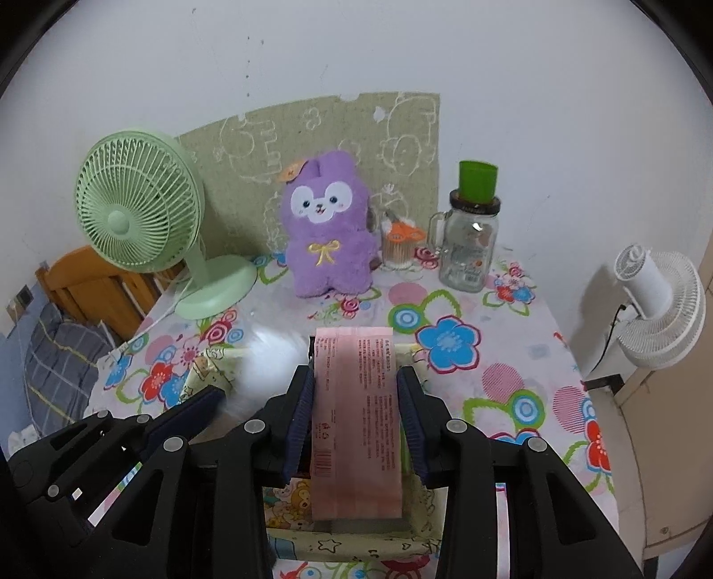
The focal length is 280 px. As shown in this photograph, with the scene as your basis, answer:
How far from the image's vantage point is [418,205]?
450 millimetres

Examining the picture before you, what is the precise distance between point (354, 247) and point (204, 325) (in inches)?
10.53

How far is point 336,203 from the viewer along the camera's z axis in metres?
0.369

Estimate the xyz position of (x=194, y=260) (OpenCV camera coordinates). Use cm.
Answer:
(-27.0, -7.5, 40.2)

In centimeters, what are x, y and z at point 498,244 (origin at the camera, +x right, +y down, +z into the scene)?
(28.5, -11.9, 48.1)

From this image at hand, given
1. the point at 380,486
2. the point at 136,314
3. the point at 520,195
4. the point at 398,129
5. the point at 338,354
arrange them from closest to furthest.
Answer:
1. the point at 380,486
2. the point at 338,354
3. the point at 398,129
4. the point at 520,195
5. the point at 136,314

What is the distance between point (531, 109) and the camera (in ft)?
0.983

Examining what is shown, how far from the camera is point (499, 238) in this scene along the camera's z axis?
1.546 feet

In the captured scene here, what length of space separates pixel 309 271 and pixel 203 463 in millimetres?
339

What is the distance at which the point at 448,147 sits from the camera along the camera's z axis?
375 millimetres

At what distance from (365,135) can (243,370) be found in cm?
37.9

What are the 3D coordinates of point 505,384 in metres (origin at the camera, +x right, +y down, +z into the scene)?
(0.172, 0.090, 0.270)

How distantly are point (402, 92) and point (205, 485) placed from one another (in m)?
0.478

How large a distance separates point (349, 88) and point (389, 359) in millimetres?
409

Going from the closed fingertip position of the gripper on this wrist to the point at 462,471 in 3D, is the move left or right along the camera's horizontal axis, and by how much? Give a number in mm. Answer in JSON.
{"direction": "right", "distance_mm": 27}

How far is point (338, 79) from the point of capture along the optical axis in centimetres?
31.4

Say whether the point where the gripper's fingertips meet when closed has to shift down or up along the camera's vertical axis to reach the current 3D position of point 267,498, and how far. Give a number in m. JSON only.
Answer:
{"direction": "down", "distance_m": 0.105}

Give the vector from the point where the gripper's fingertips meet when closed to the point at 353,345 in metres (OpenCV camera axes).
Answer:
(-0.002, -0.017, 0.003)

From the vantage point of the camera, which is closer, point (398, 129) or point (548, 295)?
point (398, 129)

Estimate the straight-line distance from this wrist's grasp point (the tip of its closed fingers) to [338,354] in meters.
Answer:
0.016

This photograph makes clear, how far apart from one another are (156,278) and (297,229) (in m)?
0.505

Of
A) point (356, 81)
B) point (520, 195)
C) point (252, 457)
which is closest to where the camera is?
point (252, 457)

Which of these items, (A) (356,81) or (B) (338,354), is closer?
(B) (338,354)

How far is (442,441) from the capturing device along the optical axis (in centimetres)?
7.3

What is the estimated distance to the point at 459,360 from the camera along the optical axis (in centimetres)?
30.4

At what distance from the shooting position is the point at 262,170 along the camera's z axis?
0.422m

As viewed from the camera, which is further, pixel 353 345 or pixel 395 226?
pixel 395 226
